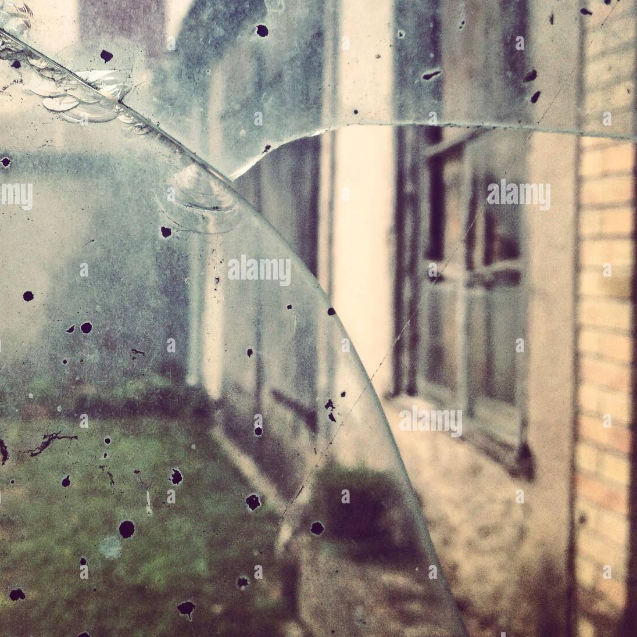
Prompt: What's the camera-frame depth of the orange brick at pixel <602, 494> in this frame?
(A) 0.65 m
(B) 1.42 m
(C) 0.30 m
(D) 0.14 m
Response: B

